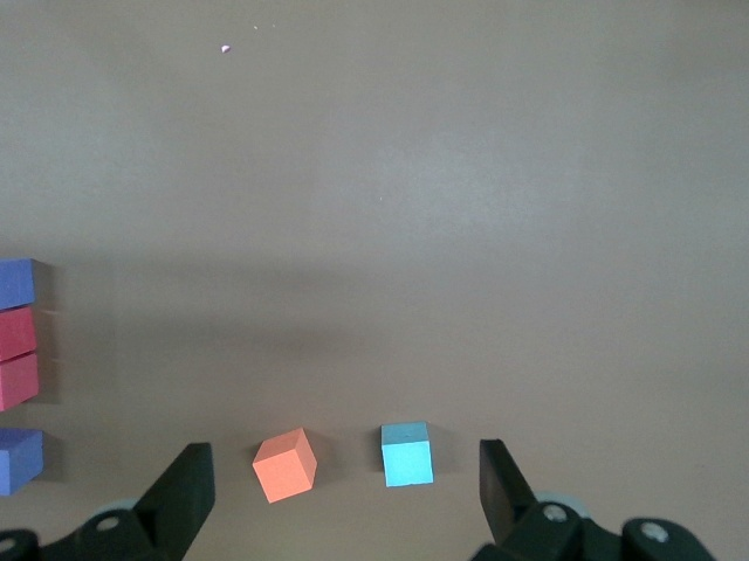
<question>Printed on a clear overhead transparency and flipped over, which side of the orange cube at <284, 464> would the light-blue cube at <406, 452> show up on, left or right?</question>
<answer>left</answer>
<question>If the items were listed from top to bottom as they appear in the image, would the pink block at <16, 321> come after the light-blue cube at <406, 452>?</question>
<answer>no</answer>
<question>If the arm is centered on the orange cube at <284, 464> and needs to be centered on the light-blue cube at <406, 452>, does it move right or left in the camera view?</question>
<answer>right</answer>
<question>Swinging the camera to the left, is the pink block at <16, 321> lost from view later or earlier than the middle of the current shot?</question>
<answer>later</answer>
